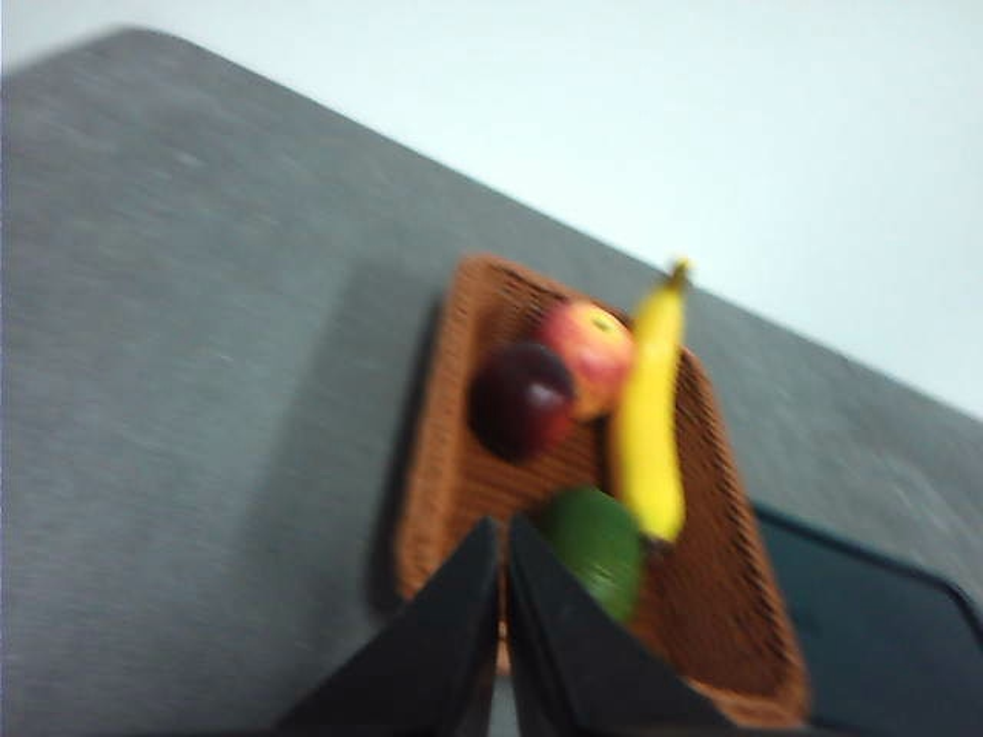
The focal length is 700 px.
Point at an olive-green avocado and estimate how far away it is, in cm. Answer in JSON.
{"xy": [596, 545], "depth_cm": 31.5}
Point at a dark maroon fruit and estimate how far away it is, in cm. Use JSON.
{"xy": [519, 398], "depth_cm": 37.5}
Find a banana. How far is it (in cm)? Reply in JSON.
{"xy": [652, 412], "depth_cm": 43.3}
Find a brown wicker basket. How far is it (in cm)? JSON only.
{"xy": [722, 613], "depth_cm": 35.3}
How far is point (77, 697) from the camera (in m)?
0.234
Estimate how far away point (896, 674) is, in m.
0.443
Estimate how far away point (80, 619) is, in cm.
25.1
